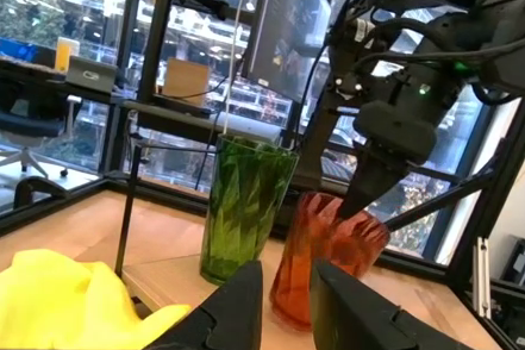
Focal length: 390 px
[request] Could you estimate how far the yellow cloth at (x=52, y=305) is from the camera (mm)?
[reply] Around 330 mm
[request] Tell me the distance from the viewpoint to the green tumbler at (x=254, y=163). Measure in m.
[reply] Around 0.396 m
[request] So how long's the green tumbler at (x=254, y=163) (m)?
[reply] Around 0.165 m
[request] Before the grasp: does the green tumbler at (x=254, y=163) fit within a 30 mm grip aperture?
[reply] No
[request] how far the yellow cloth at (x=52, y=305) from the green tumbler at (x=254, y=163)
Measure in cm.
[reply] Around 22.7 cm
